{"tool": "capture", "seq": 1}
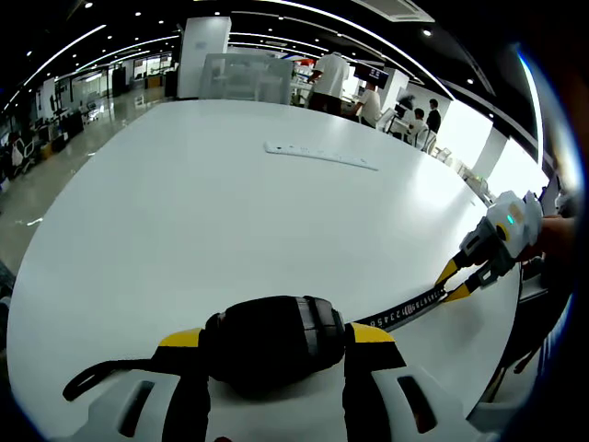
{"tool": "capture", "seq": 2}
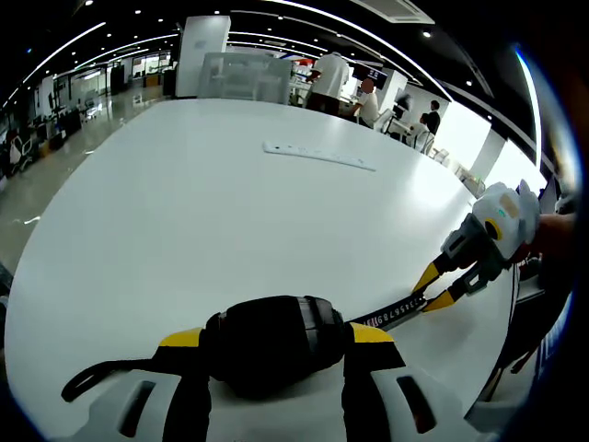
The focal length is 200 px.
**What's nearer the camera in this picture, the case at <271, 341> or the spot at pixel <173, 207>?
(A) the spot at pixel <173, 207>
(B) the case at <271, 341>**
(B) the case at <271, 341>

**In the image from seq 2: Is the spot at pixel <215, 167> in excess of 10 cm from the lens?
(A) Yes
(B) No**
(A) Yes

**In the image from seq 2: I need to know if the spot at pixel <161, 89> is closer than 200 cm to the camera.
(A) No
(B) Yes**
(A) No

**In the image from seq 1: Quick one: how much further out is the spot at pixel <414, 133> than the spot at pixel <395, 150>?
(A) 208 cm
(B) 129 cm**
(A) 208 cm

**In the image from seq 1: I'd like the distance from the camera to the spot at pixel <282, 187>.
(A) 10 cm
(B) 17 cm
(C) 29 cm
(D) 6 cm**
(C) 29 cm

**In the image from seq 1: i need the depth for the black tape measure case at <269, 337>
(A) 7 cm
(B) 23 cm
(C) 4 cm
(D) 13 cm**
(A) 7 cm

